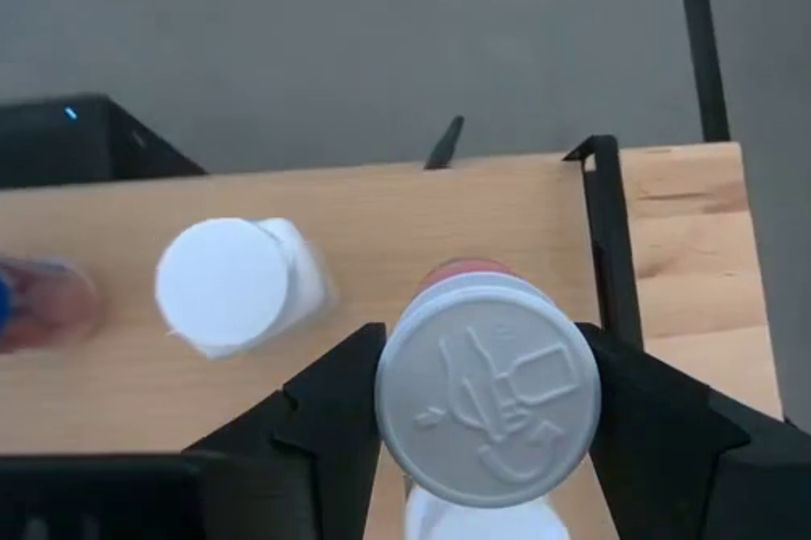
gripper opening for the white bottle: 4.9 centimeters
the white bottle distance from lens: 16.2 centimeters
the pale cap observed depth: 8.8 centimeters
